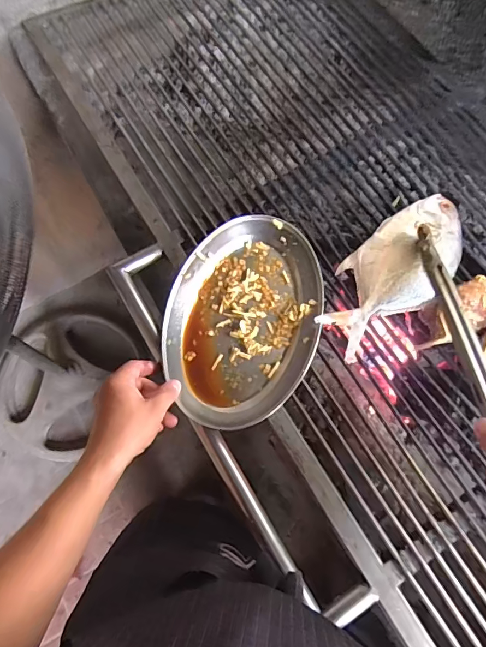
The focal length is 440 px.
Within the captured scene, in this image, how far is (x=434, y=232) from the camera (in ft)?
1.967

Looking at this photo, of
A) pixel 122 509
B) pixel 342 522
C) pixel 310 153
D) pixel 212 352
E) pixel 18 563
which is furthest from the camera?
pixel 122 509

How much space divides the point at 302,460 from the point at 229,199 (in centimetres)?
38.6

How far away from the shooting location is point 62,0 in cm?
76.6

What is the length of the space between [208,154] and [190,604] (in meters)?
0.592

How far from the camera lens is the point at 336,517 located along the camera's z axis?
50.4 cm

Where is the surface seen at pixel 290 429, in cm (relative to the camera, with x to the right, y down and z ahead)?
(5.8, 13.0, 53.7)

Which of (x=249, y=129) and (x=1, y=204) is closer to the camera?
(x=1, y=204)

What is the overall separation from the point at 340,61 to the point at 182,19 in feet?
0.972

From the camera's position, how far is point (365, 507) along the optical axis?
513 millimetres

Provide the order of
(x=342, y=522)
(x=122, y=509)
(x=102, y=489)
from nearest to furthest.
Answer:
(x=102, y=489) → (x=342, y=522) → (x=122, y=509)

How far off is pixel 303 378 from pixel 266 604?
0.252 meters

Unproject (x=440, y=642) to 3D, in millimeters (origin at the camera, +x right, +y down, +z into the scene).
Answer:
(206, 334, 455)

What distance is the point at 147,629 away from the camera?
319 millimetres

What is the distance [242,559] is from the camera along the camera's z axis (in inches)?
20.92

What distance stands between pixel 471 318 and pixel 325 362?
0.199 meters

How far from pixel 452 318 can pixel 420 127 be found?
38.4 centimetres

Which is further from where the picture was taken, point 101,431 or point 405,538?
point 405,538

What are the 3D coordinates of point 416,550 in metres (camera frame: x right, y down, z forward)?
(0.197, 0.258, 0.495)

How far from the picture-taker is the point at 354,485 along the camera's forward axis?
0.523 m

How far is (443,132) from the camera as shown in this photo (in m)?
0.713

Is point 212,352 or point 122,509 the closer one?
point 212,352

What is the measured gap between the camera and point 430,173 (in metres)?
0.684
